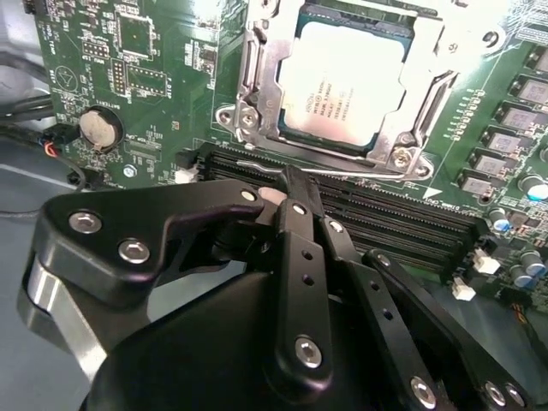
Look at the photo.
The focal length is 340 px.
Input: Verify: the cpu at x=342, y=84 has smaller depth from the camera than the coin battery at x=99, y=128.
Output: Yep.
Input: Tell me whether the surface at x=336, y=211 is closer to the camera than the metal-framed socket at x=258, y=95.
Output: Nope.
Input: What's the distance from my viewpoint to the surface at x=306, y=306 (centimeters)? Number only.
Output: 7.4
Input: What's the distance from my viewpoint to the surface at x=127, y=197 (centimeters)? Number only.
Output: 8.3
